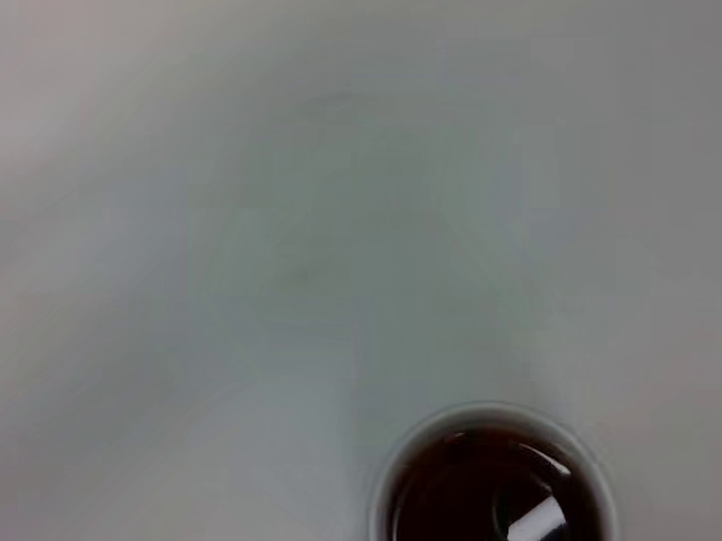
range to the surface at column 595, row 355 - 352 millimeters
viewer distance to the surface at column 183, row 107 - 428 millimeters
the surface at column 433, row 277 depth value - 375 millimeters
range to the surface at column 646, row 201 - 373 millimeters
